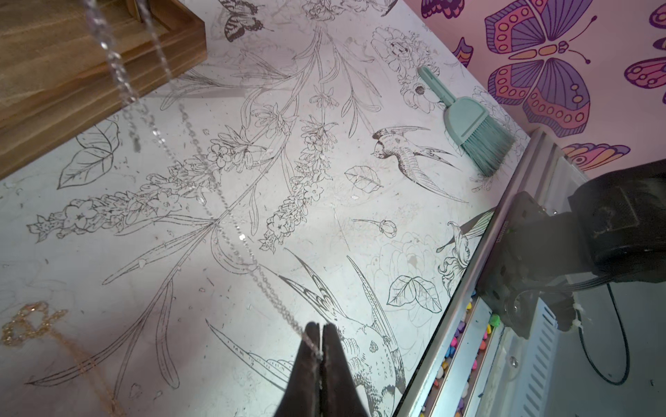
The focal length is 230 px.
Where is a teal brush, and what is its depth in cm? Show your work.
Position in the image: (475, 131)
Endpoints: (423, 66), (502, 161)
Size in pixels = sqrt((502 - 423)^2 + (161 - 66)^2) = 124 px
Real size: about 19.4 cm
Depth = focal length * real size / size in pixels = 230 * 19.4 / 124 = 36.0 cm
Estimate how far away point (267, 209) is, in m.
0.22
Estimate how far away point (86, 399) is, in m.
0.14
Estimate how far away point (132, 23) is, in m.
0.24
